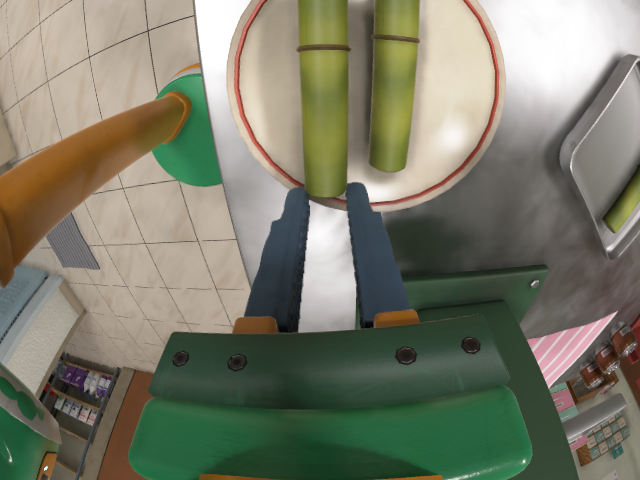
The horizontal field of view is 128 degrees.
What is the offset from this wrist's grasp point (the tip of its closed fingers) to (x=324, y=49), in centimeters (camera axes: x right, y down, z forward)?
(-0.2, -5.9, -6.0)

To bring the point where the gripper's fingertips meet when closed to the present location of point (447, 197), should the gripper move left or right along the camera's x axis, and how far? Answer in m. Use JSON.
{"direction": "right", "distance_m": 0.093}

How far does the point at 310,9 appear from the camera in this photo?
98mm

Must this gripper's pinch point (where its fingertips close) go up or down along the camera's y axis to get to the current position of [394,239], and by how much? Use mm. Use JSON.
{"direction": "down", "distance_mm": 25}

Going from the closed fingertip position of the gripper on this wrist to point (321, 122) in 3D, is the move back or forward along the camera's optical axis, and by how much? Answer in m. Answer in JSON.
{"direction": "back", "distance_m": 0.039}

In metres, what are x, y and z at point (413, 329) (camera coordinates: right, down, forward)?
(0.021, 0.020, 0.061)

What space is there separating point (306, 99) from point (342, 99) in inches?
0.67

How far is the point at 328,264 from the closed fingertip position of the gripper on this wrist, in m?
0.088

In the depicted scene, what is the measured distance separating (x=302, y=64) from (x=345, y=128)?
0.038m

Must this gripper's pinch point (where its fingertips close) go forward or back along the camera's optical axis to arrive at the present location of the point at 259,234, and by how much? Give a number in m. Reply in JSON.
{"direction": "forward", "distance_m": 0.058}

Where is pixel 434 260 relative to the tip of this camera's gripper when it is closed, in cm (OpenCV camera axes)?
(9.6, 4.3, 7.1)

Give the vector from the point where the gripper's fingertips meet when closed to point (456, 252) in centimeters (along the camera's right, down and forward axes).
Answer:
(11.6, 3.6, 6.5)

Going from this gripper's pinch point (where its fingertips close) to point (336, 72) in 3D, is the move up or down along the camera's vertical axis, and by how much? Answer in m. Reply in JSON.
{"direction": "up", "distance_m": 0.051}

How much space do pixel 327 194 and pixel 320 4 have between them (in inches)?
3.76

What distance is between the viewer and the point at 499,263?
0.783ft

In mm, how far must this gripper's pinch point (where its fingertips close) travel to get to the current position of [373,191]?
38

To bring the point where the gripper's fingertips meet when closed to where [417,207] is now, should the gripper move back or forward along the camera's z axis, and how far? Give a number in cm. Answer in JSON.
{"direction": "forward", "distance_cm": 4.1}

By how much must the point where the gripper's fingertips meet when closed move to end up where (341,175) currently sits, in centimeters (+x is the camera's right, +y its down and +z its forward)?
(0.7, -0.9, -2.0)

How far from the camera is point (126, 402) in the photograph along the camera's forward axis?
1765 millimetres

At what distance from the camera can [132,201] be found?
42.52 inches
